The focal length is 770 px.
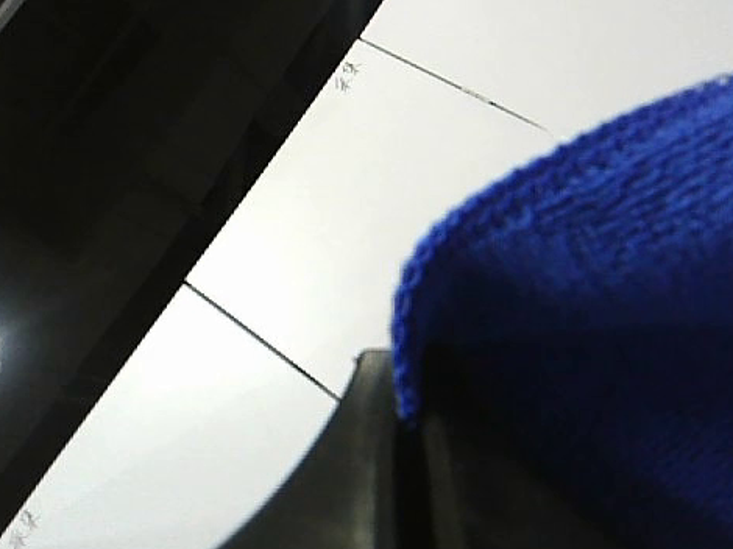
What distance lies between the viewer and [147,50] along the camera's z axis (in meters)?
2.75

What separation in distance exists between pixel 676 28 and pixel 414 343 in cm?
86.3

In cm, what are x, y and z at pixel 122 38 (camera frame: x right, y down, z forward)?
(-85.2, -82.6, 267.9)

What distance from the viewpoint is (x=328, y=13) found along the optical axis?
318.1cm

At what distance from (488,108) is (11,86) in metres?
2.12

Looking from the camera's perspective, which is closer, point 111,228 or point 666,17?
point 666,17

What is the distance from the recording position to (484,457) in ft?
0.28

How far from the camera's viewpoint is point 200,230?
10.549 ft

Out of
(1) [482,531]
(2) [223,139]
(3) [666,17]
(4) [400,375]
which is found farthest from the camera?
(2) [223,139]

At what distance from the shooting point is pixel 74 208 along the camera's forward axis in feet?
9.28

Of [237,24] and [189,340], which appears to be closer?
[189,340]

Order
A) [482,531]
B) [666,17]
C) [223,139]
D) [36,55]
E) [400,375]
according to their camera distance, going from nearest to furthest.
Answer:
[482,531]
[400,375]
[666,17]
[36,55]
[223,139]

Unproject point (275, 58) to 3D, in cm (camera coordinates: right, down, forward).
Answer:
(-37.3, -88.0, 309.2)

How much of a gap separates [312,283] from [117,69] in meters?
2.10

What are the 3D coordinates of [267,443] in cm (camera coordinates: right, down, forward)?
(-11.1, 18.9, 90.0)

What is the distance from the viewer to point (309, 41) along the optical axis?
3.18m

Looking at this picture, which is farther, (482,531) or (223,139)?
(223,139)

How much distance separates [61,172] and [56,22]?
51.9cm

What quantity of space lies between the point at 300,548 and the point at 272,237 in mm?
893

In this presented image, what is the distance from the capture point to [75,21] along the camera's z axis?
2.55 m

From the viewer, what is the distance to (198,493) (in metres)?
0.92

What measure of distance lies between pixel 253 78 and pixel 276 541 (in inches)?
123.41

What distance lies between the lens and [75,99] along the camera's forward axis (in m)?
2.67
